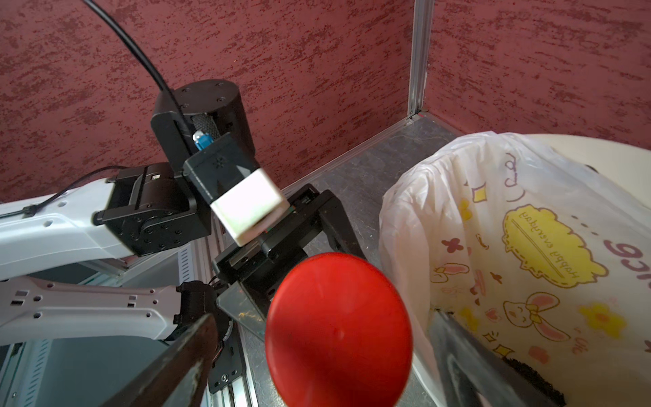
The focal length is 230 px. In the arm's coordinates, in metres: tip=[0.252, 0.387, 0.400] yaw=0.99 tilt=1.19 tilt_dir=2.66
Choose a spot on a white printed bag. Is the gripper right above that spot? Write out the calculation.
White printed bag: pixel (493, 246)
Where the gripper would land: (323, 329)
Gap right in the image ≈ 0.165 m
Gap up in the image ≈ 0.119 m
Image right, in the arm's axes = (cos(yaw), sin(yaw)) = (cos(0.99), sin(0.99)) = (0.549, 0.836)
Image up, in the arm's axes = (-sin(yaw), cos(yaw)) = (-0.836, 0.549)
Move = gap right * image right + gap up * image up = 0.165 * (0.549, 0.836) + 0.119 * (-0.836, 0.549) = (-0.009, 0.203) m
Goal = tip + move = (0.252, 0.387) + (-0.009, 0.203) = (0.243, 0.590) m
Distance to move = sqrt((-0.009)^2 + 0.203^2) = 0.203 m
Lined up (within 0.02 m)? 0.203 >= 0.02, so no
